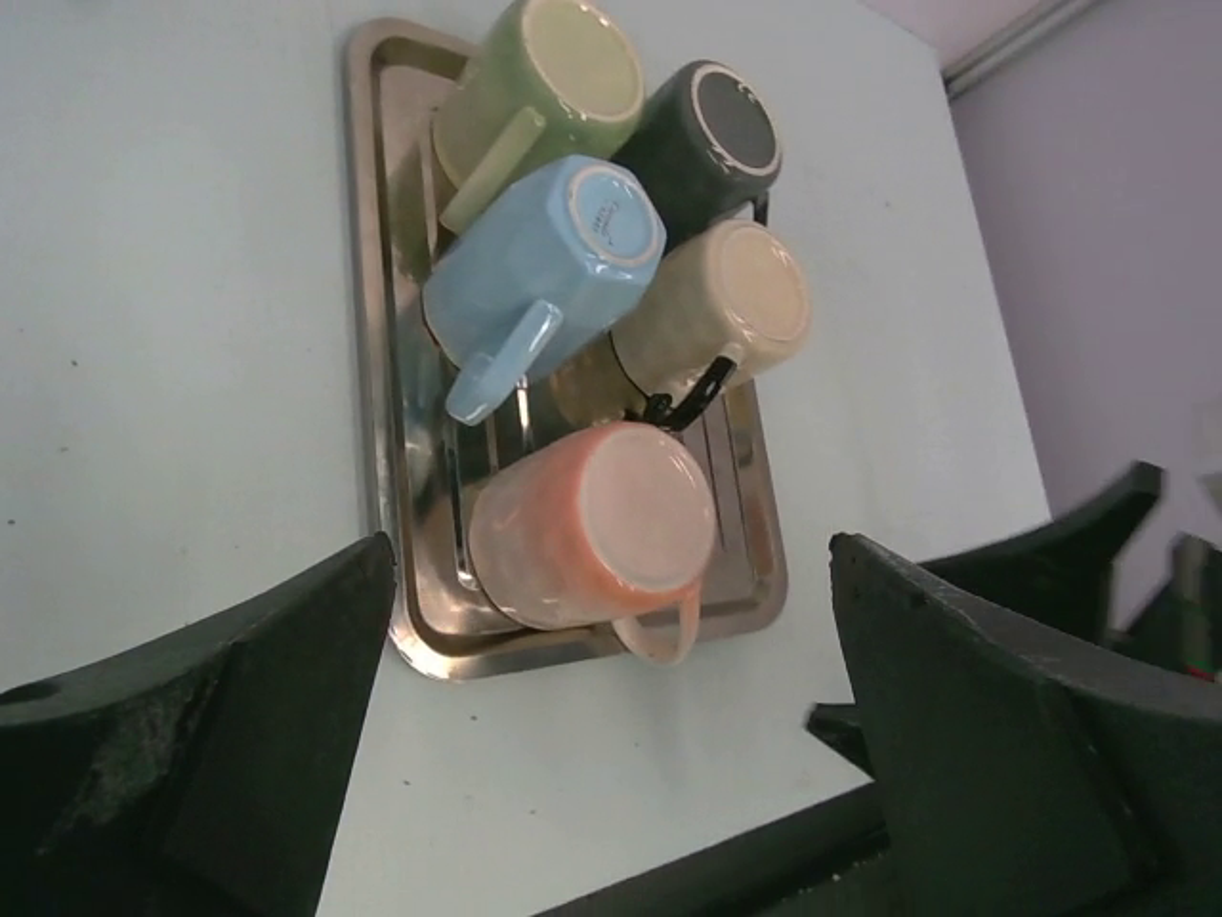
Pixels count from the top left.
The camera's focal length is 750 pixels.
Q: Is the blue mug narrow enough to grasp if the fingers open to 0.12 meters?
A: Yes
Q: If the metal tray at (430, 463) were slid to the blue mug, which way would it move in the image, down or up?
A: Up
